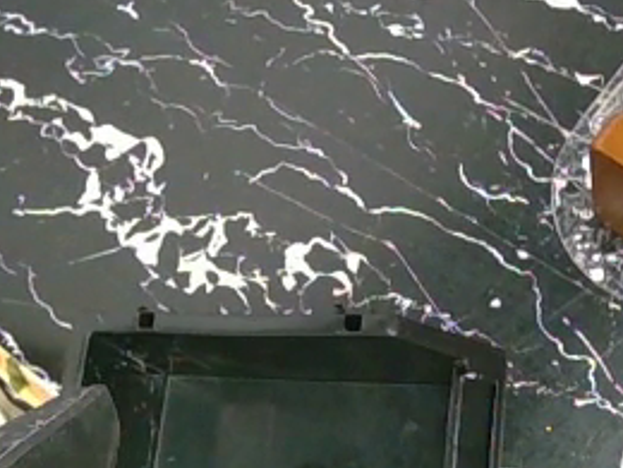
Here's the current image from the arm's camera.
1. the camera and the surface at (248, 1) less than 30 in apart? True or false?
True.
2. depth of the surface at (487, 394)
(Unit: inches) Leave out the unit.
15.2
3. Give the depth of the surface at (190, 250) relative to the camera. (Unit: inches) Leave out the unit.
19.4
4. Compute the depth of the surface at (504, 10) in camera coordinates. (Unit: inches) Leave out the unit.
19.3
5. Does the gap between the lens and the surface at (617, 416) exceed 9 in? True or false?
True.
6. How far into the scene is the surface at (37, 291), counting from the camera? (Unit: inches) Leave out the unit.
20.2
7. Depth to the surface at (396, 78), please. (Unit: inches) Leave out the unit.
19.5
